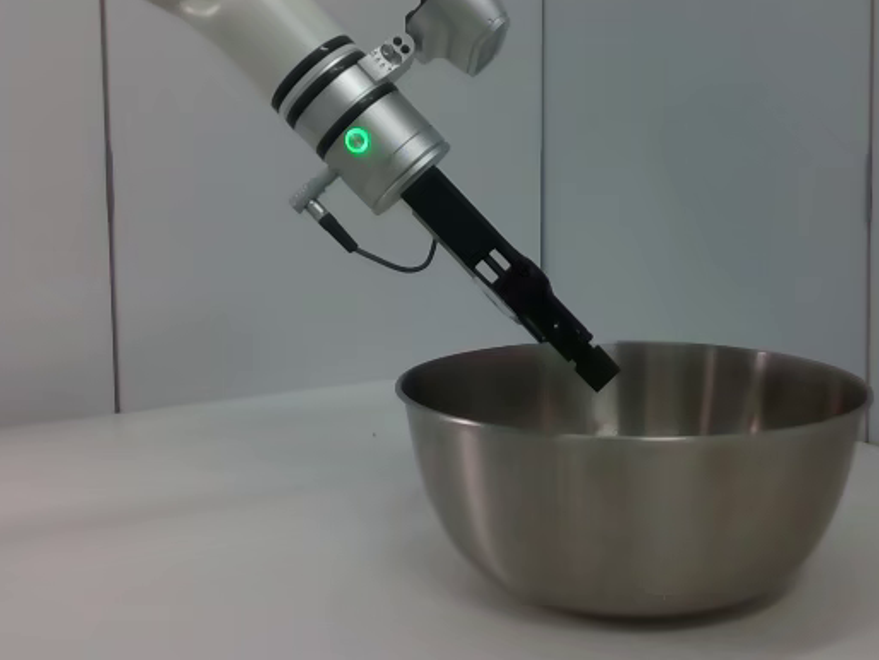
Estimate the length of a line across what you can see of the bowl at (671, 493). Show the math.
True size ≈ 18.7 cm
Edge pixels: (423, 479), (845, 479)
Size in pixels = 845 - 423 = 422 px
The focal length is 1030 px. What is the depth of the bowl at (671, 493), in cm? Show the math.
Distance from the camera = focal length · true size / size in pixels = 1030 · 18.7 / 422 = 45.6 cm
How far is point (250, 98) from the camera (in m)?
0.879
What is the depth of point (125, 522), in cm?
59.7
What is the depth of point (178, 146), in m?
0.853
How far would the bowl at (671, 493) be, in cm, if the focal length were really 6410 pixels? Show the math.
Distance from the camera = focal length · true size / size in pixels = 6410 · 18.7 / 422 = 284.0 cm
